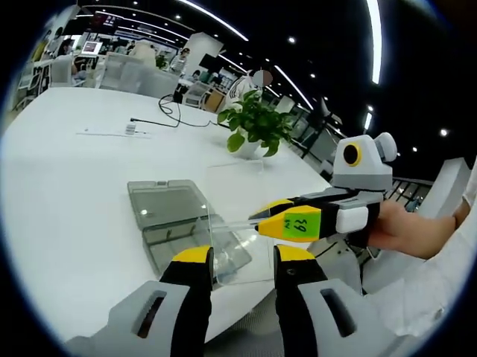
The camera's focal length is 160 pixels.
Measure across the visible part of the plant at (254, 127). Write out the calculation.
Actual span ~ 27.3 cm
Endpoints: (227, 148), (276, 111)
Span in the image = sqrt((276 - 227)**2 + (148 - 111)**2) = 61 px
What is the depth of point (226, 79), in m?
4.475
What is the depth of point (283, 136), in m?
0.677
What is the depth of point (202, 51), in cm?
391.4
